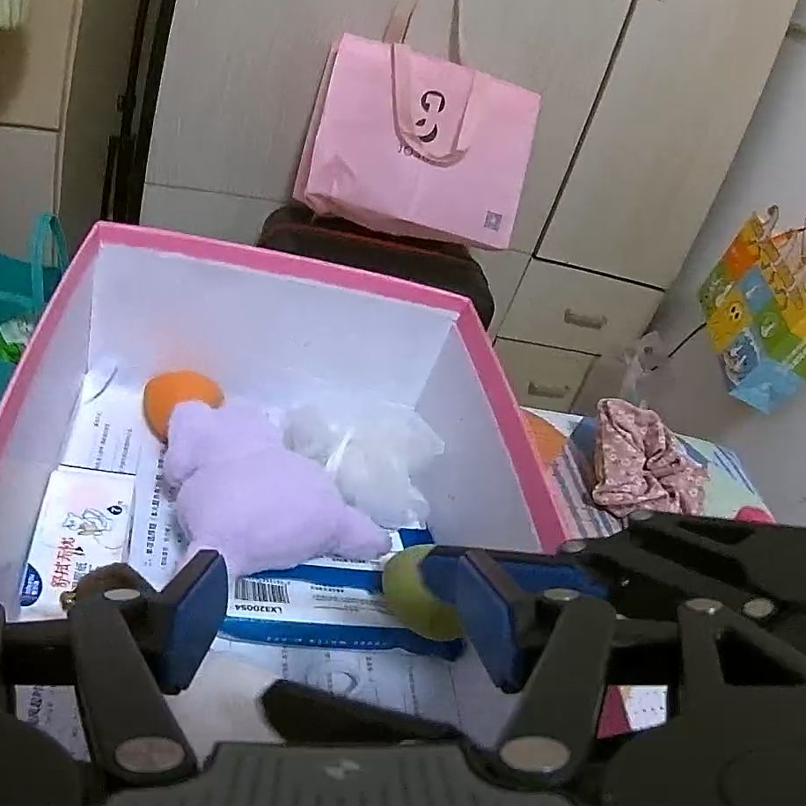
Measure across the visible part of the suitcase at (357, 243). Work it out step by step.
Actual span ≈ 35.5 cm
Edges: (272, 213), (489, 291)
Span in the image = √((489 - 272)² + (291 - 213)²) = 231 px
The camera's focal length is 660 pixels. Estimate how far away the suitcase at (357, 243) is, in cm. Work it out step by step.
Depth = focal length · actual span / span in the image = 660 · 35.5 / 231 = 101.4 cm
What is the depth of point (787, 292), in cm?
80.8
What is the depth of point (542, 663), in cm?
8.0
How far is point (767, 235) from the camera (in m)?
0.870
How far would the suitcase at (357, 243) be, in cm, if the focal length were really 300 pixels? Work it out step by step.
Depth = focal length · actual span / span in the image = 300 · 35.5 / 231 = 46.1 cm
